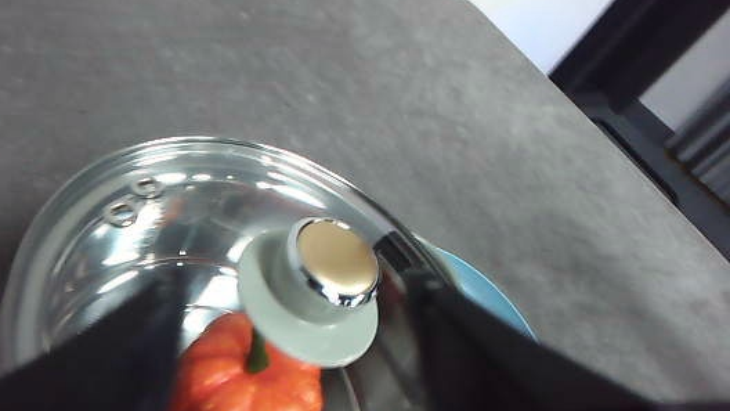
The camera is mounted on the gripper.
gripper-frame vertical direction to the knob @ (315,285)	Down.
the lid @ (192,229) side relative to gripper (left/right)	Left.
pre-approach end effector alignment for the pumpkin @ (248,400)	Left by 2.4 centimetres / down by 14.1 centimetres.
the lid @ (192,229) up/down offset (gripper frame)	Down by 9.5 centimetres.
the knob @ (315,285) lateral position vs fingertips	Right by 0.7 centimetres.
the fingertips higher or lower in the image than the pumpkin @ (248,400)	Higher.
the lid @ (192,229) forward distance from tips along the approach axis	21.6 centimetres.
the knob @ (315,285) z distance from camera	25.0 centimetres.
